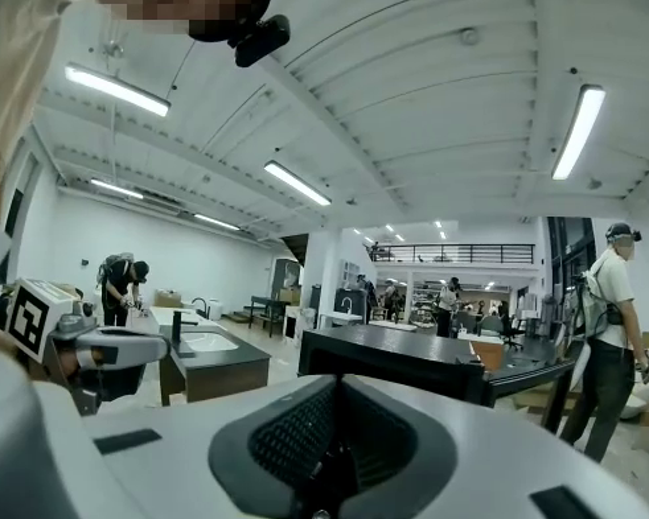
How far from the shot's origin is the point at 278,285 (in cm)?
490.6

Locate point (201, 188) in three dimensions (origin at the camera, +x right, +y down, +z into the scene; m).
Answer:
(-2.512, -1.476, 3.663)

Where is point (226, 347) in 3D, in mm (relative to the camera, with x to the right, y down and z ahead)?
(-598, 522, 1071)

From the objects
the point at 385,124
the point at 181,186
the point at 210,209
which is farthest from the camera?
the point at 210,209

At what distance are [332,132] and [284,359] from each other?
3.175m

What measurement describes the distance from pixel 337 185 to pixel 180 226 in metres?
4.178

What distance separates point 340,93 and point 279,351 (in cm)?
377.7

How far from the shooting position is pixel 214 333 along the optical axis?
4.392 ft

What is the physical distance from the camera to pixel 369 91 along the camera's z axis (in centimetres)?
143.4

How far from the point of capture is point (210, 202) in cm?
419.3

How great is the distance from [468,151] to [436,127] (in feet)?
1.729

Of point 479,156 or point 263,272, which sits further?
point 263,272

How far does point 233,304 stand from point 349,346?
5712 mm

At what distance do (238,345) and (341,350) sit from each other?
1055 millimetres

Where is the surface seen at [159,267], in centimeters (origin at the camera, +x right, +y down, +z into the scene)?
(-411.3, 12.8, 420.3)

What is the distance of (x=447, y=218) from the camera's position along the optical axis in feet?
9.689

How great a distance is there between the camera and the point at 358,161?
7.087 feet

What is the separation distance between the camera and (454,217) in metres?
2.891

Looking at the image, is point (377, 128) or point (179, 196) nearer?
point (377, 128)

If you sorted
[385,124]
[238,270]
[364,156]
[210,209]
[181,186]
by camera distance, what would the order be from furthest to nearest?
[238,270]
[210,209]
[181,186]
[364,156]
[385,124]

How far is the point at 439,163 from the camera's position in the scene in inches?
83.62

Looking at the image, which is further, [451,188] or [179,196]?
[179,196]

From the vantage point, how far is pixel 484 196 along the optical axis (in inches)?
97.39
